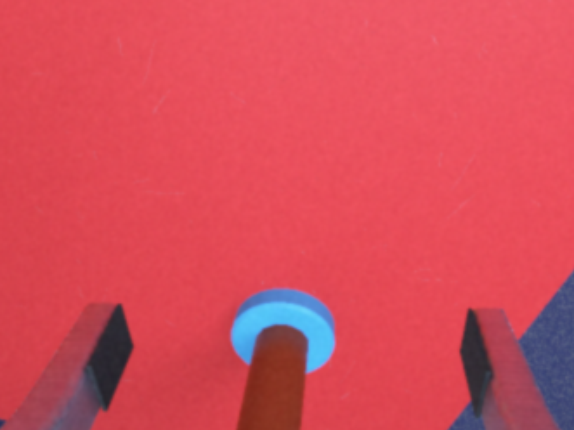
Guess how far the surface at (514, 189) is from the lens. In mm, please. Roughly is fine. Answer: 379 mm
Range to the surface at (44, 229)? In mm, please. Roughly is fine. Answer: 449 mm
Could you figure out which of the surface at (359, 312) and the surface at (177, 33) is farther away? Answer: the surface at (359, 312)
